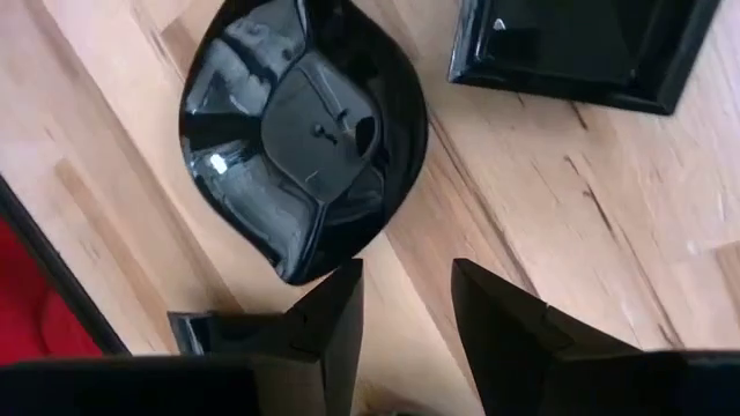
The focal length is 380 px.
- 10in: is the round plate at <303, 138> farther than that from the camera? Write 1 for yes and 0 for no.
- 0
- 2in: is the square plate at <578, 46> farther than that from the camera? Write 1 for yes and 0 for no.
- 1
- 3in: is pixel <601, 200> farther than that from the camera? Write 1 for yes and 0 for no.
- 1
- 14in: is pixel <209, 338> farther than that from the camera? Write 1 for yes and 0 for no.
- 0
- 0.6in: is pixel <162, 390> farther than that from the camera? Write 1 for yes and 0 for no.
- 1
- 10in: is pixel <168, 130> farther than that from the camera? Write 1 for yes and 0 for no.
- 0
